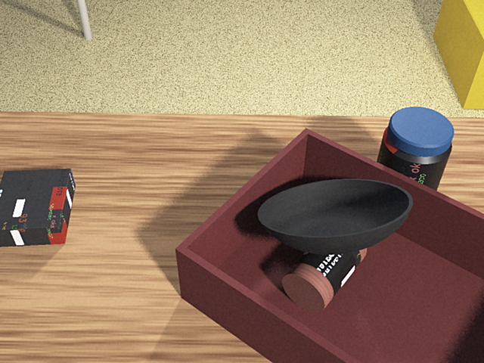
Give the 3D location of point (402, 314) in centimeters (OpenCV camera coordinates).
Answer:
(14.7, 12.2, 52.2)

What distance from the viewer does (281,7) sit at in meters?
2.244

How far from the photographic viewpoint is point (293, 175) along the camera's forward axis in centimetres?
60.8

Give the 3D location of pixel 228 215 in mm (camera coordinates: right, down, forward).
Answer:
(-13, 31, 522)

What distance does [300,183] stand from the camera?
2.088 ft

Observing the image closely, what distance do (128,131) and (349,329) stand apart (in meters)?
0.360

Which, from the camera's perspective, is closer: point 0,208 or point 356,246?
point 356,246

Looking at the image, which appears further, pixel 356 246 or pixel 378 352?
pixel 378 352

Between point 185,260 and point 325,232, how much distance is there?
0.130m

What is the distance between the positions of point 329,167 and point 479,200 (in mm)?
175

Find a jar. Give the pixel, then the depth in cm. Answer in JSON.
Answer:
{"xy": [417, 144], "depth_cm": 53.4}

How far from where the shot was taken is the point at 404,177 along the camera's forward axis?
1.787ft

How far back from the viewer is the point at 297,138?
0.582 m

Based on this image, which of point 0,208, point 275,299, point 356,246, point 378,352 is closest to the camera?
point 356,246

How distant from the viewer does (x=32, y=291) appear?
540mm

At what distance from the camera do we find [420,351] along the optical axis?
0.497m

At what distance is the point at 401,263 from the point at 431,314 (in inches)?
2.35

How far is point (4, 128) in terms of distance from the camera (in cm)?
70.4
